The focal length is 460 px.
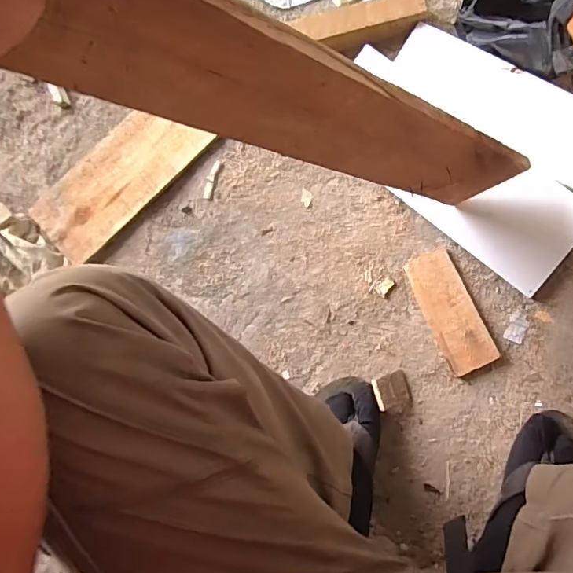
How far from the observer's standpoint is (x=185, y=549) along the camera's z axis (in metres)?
0.34

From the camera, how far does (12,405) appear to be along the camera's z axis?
264 millimetres

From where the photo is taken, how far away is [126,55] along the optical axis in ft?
1.03

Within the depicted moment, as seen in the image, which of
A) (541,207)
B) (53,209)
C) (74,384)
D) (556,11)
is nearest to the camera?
(74,384)

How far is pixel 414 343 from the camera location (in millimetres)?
631

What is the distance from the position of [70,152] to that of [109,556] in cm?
67.6

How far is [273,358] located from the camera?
2.260 ft

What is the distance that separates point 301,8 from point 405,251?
430mm

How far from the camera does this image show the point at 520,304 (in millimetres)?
591

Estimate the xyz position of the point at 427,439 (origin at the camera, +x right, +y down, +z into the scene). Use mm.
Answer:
(197, 207, 618)

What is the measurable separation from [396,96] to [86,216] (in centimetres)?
57.5

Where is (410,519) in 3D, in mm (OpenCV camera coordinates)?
(172, 307, 614)

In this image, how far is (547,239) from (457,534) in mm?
375

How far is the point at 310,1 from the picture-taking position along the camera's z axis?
722 millimetres

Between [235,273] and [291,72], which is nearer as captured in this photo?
[291,72]

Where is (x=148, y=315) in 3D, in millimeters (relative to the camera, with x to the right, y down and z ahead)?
(-84, 17, 332)

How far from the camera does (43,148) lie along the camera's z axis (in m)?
0.84

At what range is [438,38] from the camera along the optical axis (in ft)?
2.06

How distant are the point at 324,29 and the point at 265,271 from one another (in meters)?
0.37

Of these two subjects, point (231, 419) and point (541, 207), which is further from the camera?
point (541, 207)

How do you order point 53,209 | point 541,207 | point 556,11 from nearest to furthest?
point 556,11
point 541,207
point 53,209

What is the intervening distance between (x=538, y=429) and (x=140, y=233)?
0.64m

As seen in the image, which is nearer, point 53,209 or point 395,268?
point 395,268
